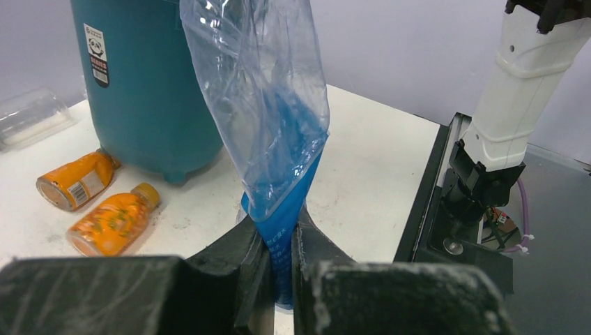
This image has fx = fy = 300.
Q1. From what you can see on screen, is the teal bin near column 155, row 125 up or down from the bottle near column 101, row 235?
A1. Up.

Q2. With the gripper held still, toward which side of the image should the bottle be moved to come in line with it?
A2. Right.

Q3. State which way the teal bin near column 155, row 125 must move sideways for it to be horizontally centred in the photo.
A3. Right.

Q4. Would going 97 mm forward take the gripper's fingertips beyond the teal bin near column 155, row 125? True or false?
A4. False.

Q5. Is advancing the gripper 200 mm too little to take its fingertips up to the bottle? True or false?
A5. False.

